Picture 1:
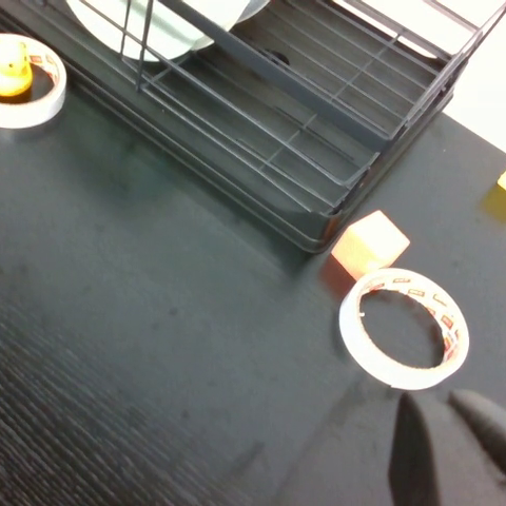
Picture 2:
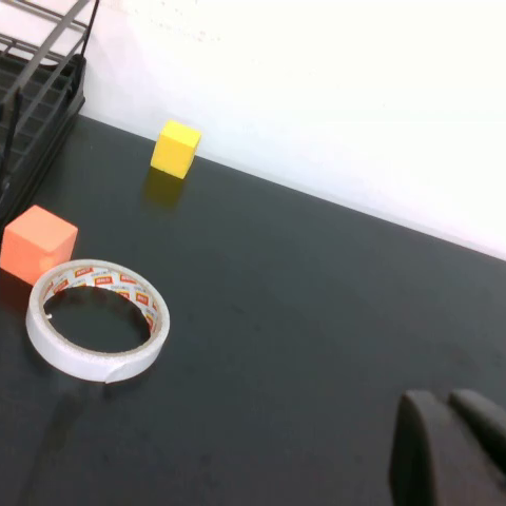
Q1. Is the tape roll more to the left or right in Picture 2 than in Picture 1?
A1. Left.

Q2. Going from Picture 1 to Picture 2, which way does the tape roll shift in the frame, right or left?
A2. Left.

